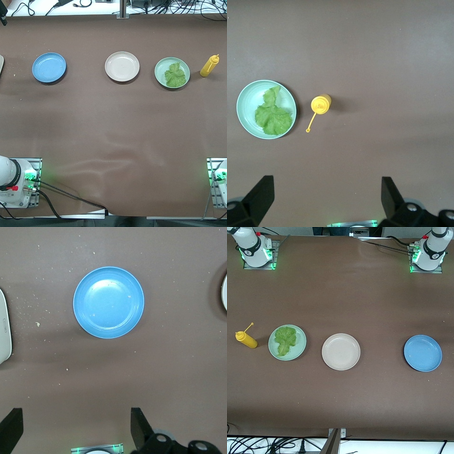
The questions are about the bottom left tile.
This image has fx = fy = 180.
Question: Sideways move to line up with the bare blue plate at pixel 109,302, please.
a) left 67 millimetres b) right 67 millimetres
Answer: b

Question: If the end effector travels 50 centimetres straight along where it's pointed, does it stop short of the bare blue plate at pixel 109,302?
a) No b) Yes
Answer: a

